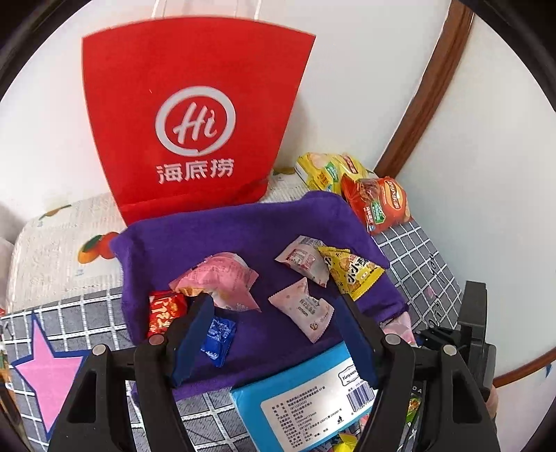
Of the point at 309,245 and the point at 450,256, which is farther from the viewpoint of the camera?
the point at 450,256

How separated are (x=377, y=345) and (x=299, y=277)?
210 mm

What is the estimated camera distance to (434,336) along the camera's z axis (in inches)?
8.08

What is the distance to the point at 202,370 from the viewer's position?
18.3cm

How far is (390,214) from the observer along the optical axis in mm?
369

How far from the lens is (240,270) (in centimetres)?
20.7

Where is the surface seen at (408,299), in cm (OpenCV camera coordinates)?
(23.0, 10.0, 30.4)

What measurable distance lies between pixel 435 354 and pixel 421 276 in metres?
0.359

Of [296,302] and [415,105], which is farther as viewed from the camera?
[415,105]

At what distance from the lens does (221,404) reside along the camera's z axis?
0.560 feet

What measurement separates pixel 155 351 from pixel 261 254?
22.6 cm

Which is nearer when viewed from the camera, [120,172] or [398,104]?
[120,172]

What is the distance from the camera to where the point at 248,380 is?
166mm

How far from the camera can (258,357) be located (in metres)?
0.208

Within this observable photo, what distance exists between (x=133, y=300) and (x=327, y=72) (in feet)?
1.497

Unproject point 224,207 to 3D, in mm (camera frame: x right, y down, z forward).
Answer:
(-73, -51, 304)

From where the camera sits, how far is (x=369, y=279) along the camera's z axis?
253 mm

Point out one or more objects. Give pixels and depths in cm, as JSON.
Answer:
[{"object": "blue candy", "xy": [217, 339], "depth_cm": 19.2}, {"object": "red paper bag", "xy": [194, 114], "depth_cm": 17.3}, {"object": "yellow triangular packet", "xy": [351, 271], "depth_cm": 26.1}, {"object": "blue tissue pack", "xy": [305, 403], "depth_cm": 14.4}, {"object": "red packet", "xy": [163, 309], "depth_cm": 18.6}, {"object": "yellow bag", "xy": [326, 167], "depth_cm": 37.4}]
